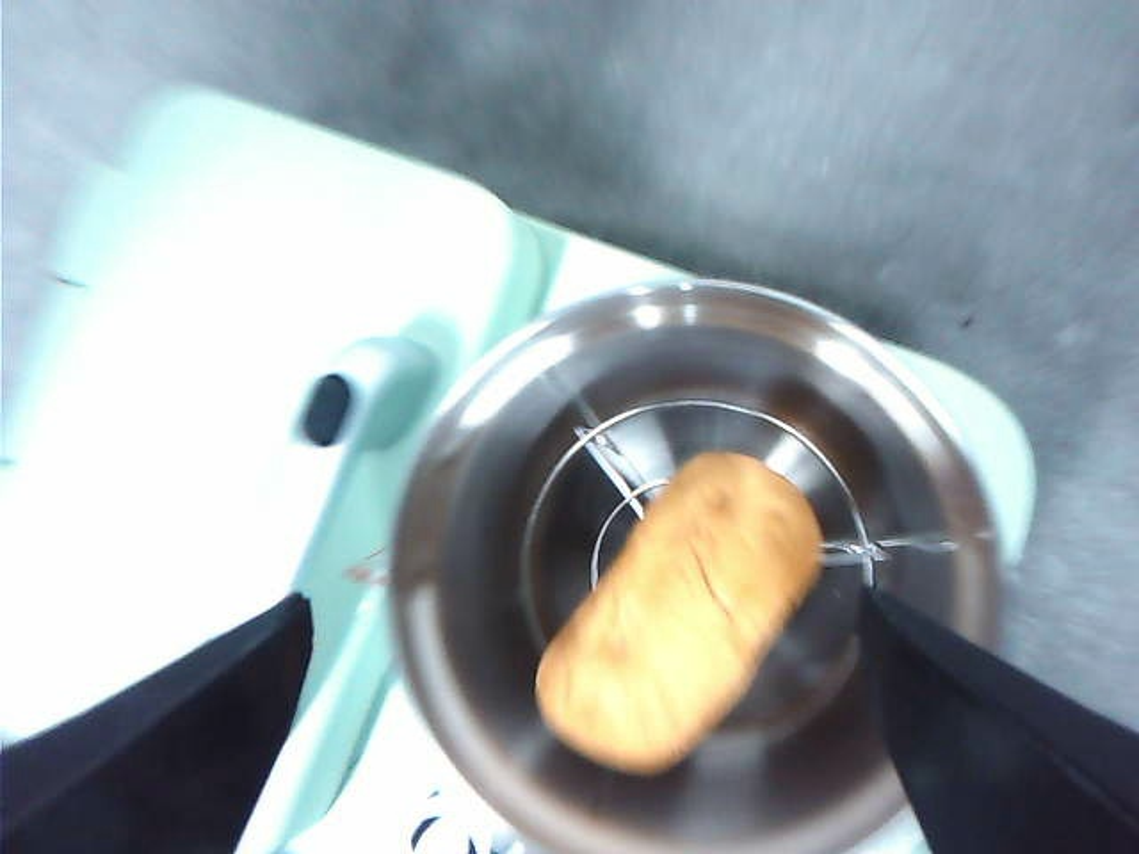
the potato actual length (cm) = 8.8
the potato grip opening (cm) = 4.3
